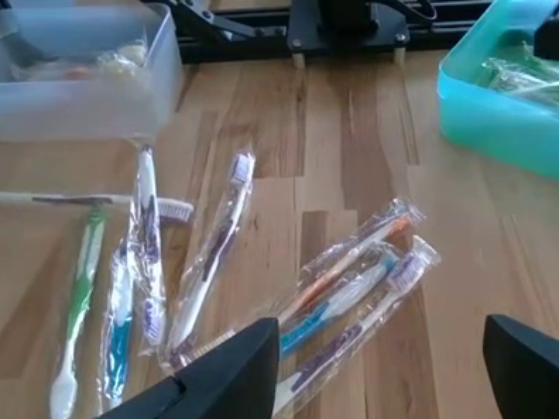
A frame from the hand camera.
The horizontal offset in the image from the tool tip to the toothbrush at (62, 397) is 18.4 cm left.
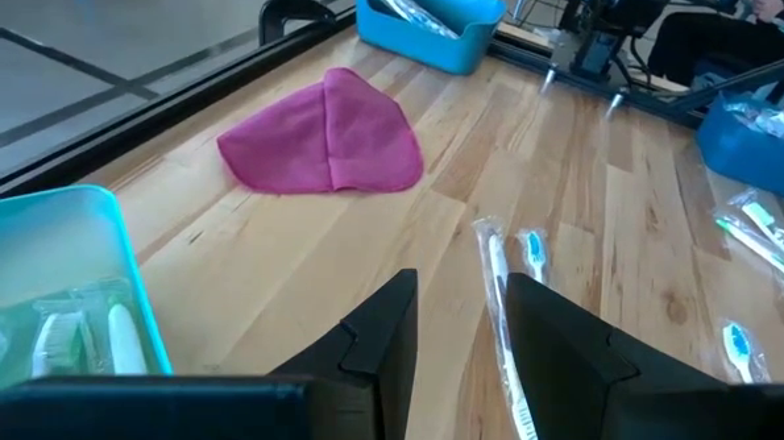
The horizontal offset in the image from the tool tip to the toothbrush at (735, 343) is 22.9 cm right.
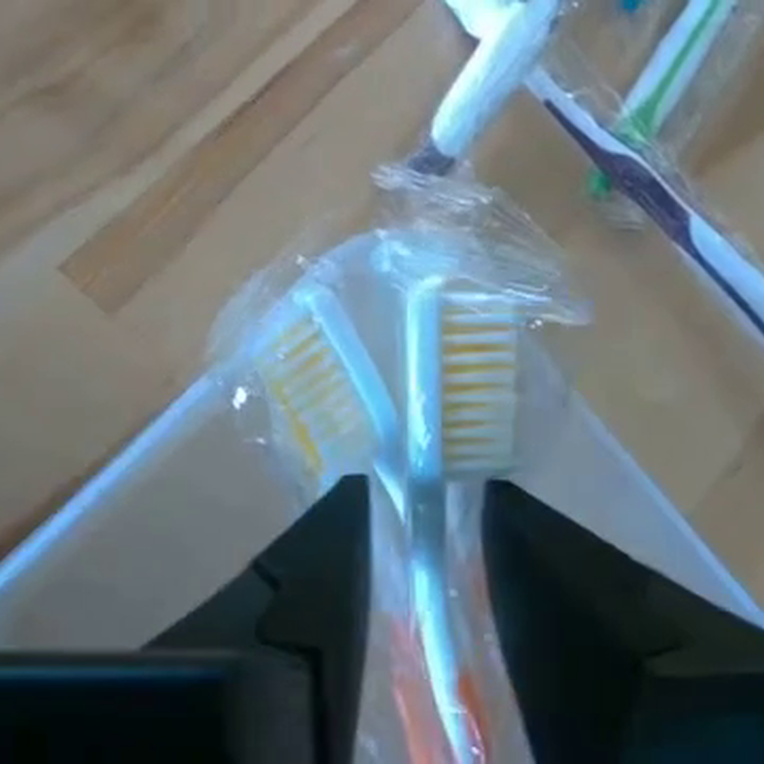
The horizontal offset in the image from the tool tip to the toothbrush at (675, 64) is 8.8 cm right.
